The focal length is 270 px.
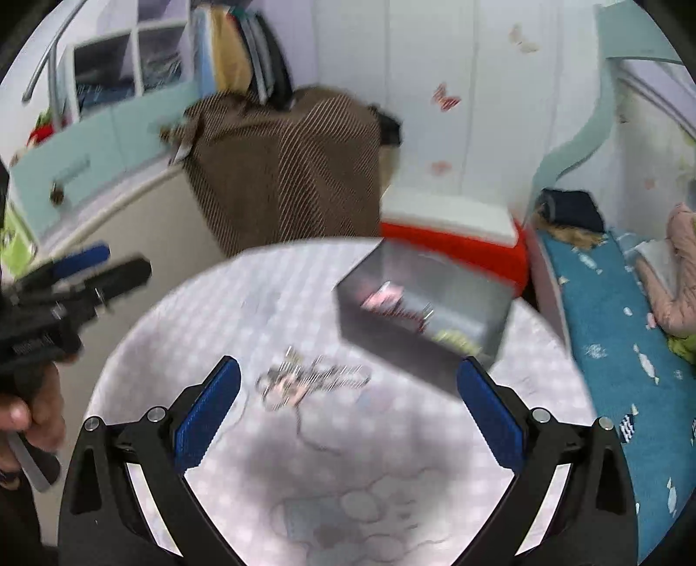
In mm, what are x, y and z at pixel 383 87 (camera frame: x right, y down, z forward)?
(164, -905, 994)

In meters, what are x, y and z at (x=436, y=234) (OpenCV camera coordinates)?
(0.360, -0.198, 1.043)

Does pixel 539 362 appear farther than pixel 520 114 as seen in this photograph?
No

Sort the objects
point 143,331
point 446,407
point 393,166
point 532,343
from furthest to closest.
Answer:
point 393,166 > point 143,331 > point 532,343 > point 446,407

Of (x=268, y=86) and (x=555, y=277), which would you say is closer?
(x=555, y=277)

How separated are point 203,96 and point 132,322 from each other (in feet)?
2.699

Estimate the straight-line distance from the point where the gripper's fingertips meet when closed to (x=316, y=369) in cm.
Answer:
12.6

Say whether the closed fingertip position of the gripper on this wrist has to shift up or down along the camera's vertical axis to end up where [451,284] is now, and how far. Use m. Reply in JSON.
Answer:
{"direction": "up", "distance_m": 0.036}

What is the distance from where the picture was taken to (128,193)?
1.860 ft

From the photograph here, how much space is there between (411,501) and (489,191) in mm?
1341

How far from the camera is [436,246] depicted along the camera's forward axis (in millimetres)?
1070

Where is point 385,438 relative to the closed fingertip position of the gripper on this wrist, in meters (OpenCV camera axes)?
(0.029, 0.088, 0.061)

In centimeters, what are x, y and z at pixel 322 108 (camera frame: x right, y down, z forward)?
(-7.2, -50.6, 65.7)

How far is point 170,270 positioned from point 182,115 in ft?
1.827

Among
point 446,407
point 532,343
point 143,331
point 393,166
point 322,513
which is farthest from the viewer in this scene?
point 393,166

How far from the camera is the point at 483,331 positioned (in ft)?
0.844

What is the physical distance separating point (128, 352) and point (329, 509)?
0.298 meters

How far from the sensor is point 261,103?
2.826ft

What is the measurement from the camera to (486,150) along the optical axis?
1.019 metres

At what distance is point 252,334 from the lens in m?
0.276

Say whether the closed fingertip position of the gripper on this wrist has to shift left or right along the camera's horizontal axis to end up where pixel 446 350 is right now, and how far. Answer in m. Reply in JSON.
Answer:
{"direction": "right", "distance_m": 0.069}

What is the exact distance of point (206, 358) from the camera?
252 mm

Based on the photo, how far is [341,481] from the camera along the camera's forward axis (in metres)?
0.164

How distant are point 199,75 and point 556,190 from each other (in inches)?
60.41

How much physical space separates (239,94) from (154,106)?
13.32 inches

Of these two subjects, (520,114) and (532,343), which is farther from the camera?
(520,114)

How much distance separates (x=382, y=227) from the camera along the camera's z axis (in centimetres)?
111.6
